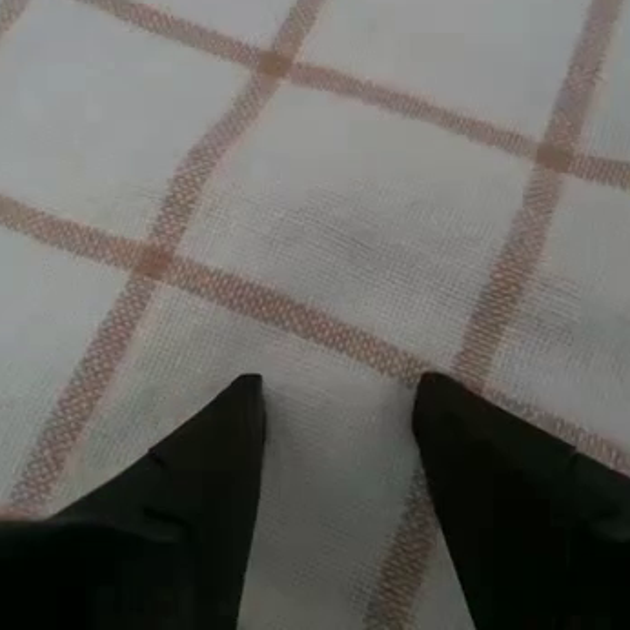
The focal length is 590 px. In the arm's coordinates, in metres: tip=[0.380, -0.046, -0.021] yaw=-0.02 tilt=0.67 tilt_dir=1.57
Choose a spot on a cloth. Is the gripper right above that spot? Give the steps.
Cloth: at (97, 192)
Going straight down, the gripper lands at: (348, 413)
Error right in the picture ≈ -0.050 m
Error up in the picture ≈ 0.045 m
Picture right, in the arm's axes = (cos(yaw), sin(yaw)) = (cos(-0.02), sin(-0.02)) = (1.000, -0.020)
Picture up, in the arm's axes = (-sin(yaw), cos(yaw)) = (0.020, 1.000)
Move = error right × picture right + error up × picture up = -0.050 × (1.000, -0.020) + 0.045 × (0.020, 1.000) = (-0.049, 0.046) m
New position = tip + move = (0.380, -0.046) + (-0.049, 0.046) = (0.331, 0.000) m
Distance to move = √((-0.049)² + 0.046²) = 0.067 m
Lined up (within 0.02 m)? 0.067 ≥ 0.02, so no
